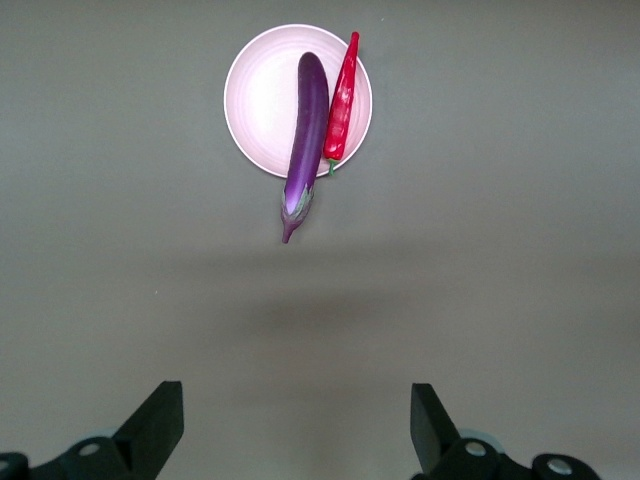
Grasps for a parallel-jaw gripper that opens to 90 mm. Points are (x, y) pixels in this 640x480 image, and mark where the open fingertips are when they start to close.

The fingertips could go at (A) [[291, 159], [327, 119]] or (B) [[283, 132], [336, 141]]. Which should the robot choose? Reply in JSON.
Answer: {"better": "B", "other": "too_narrow"}

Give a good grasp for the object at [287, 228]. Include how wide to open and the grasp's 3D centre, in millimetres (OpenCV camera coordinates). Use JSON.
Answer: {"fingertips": [[284, 148], [330, 153]], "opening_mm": 60, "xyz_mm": [-20, -119, 497]}

